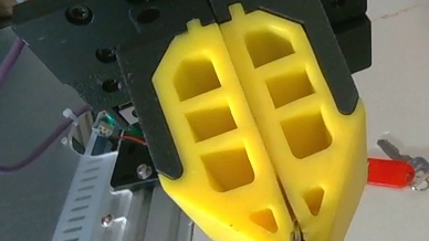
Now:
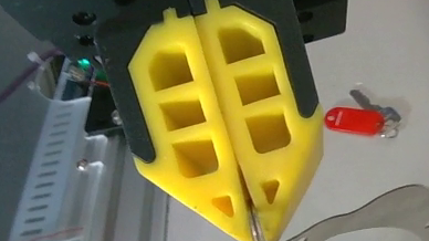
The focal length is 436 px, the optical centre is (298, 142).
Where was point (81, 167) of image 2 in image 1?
[105, 223]
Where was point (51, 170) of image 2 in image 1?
[77, 226]
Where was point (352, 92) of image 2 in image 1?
[379, 142]
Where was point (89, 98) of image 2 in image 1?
[116, 152]
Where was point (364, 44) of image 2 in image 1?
[391, 92]
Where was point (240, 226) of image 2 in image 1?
moved
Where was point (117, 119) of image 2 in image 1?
[142, 174]
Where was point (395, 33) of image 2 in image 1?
[423, 79]
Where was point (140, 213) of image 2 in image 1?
out of view
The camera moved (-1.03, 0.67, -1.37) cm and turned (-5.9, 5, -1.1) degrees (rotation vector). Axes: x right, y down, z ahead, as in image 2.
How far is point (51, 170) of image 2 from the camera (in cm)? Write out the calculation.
Match in image 1: (77, 226)
Lens distortion: small
Corrected for the turn = (77, 226) rotated by (5.9, -5, 1.1) degrees = (29, 178)
Parallax in x = 29 - 51 = -22 px
Pixels from centre = 29 - 298 = -269 px
Depth = (focal length * move right - pixels from centre * move ahead) / parallax = (436 * (-1.03) - (-269) * (-1.37)) / (-22) = (-449.08 - 368.53) / (-22) = -817.61 / (-22) = 37.2 cm
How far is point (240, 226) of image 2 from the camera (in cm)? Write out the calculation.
Match in image 1: it moved, so can't triangulate
Estimated depth ≈ 11.3 cm
